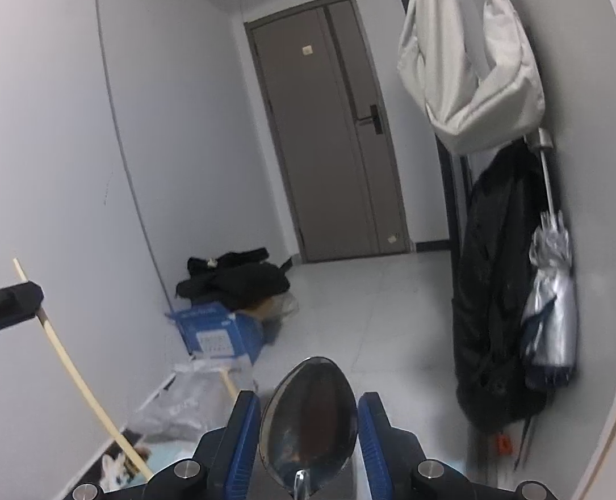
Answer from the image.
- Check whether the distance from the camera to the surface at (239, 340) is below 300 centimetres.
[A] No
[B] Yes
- [B] Yes
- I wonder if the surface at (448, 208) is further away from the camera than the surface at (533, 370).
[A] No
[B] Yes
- [B] Yes
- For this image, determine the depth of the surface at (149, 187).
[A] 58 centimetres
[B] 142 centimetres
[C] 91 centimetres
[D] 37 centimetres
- [B] 142 centimetres
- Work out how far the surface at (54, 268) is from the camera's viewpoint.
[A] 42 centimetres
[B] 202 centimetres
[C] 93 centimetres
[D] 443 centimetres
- [C] 93 centimetres
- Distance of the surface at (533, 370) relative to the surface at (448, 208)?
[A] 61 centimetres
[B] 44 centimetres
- [A] 61 centimetres
